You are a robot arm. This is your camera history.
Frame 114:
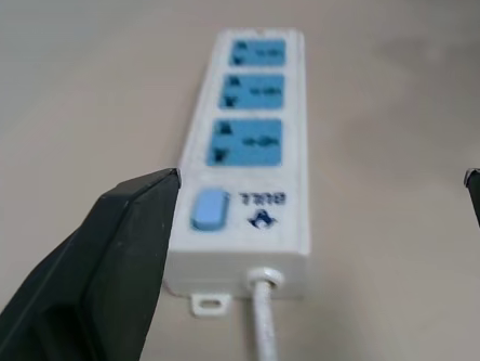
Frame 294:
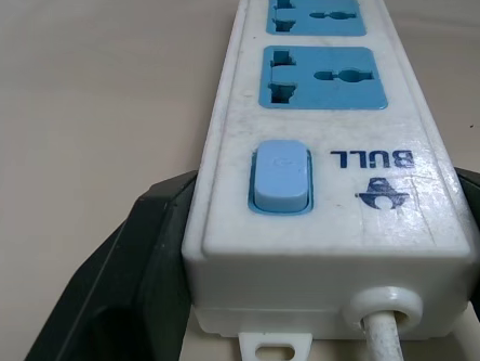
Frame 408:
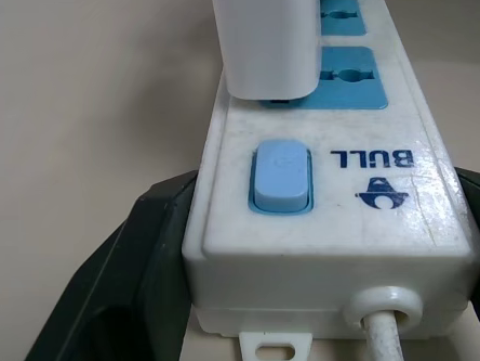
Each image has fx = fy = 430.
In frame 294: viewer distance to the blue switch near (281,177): 8 centimetres
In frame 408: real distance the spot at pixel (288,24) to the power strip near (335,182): 3 centimetres
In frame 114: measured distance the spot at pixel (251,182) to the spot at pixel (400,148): 10 centimetres
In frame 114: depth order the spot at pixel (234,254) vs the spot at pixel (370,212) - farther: The spot at pixel (370,212)
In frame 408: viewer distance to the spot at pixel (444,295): 8 centimetres
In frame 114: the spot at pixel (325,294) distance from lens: 18 centimetres
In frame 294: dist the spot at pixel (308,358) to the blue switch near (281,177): 4 centimetres
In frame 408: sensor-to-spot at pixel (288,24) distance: 8 centimetres
